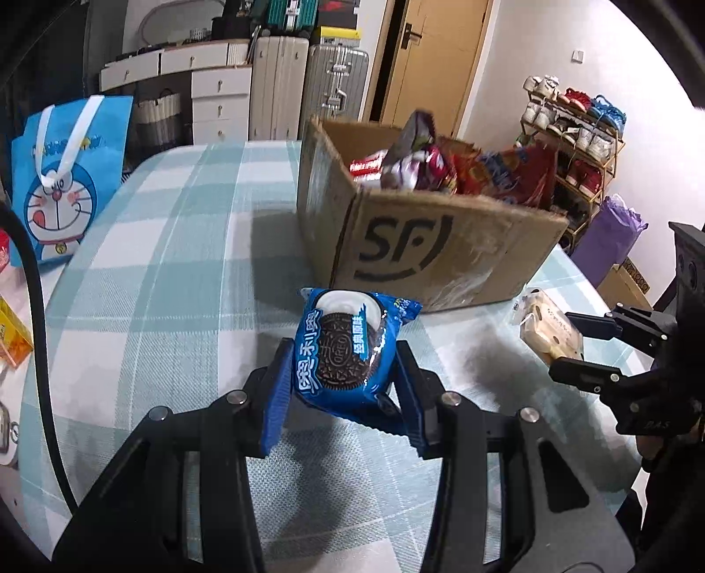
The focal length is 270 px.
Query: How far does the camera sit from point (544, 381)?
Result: Around 20 cm
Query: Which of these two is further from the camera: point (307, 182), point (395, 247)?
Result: Point (307, 182)
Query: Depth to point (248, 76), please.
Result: Around 130 cm
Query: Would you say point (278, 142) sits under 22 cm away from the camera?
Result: No
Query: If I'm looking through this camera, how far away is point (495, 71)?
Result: Around 188 cm
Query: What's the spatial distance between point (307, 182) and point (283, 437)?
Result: Around 22 cm
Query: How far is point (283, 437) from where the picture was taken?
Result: Around 15 cm
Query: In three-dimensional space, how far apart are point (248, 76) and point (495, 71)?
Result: Around 242 cm
